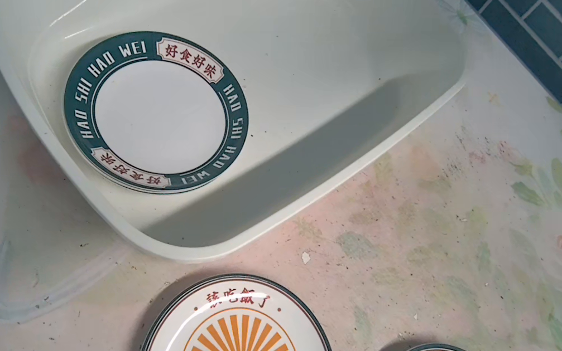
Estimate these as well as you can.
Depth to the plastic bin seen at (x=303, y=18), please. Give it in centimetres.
roughly 54.2 cm
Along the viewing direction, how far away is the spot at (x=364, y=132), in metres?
roughly 0.487 m
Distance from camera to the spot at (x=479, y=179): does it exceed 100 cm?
no
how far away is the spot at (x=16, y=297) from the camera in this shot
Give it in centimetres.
roughly 29.0 cm
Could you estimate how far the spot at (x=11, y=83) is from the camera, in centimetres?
roughly 27.8 cm
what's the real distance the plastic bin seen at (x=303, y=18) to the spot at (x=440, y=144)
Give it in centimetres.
roughly 24.3 cm
